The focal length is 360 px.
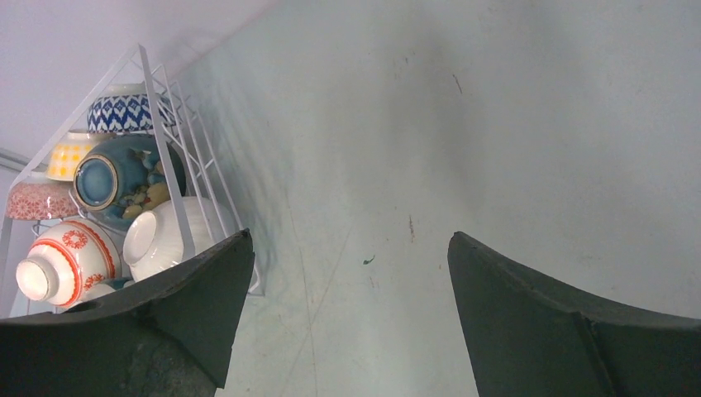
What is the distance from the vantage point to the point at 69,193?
48.3 centimetres

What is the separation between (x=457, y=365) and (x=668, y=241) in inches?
5.84

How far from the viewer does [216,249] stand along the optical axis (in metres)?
0.12

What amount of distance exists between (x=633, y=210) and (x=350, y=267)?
20.8 cm

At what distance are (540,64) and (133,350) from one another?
1.073 feet

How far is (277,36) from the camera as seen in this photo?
522mm

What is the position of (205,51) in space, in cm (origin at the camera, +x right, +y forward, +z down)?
(-25.9, 61.9, -25.7)

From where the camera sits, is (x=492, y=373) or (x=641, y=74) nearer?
(x=492, y=373)

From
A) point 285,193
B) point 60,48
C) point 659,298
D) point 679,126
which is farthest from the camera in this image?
point 60,48

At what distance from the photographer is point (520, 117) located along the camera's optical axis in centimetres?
28.2

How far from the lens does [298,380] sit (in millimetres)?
299

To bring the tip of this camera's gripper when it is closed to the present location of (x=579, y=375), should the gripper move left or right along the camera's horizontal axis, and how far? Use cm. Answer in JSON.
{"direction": "right", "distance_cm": 4.3}

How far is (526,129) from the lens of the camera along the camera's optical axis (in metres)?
0.28

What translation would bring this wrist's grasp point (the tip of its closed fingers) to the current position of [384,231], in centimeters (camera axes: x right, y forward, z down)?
(2.9, 16.0, 1.1)

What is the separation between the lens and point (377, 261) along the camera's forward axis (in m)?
0.30

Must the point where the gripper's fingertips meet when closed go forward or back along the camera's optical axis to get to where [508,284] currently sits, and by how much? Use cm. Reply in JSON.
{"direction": "back", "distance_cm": 5.7}

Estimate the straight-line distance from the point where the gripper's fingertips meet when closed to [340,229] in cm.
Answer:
18.6

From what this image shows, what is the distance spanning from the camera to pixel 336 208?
34.6 cm

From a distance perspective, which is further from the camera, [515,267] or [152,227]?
[152,227]

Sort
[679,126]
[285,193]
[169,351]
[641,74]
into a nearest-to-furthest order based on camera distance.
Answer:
[169,351]
[679,126]
[641,74]
[285,193]

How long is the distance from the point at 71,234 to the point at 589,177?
518 mm

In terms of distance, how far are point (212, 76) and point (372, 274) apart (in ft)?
1.50

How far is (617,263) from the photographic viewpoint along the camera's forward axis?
0.709 feet

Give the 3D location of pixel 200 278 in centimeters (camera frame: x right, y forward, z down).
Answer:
(-4.2, 9.7, 2.2)

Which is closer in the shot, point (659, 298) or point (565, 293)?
point (565, 293)

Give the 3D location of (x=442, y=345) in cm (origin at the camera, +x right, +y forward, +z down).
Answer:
(6.3, 25.1, 10.4)

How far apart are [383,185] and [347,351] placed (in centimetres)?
14.4
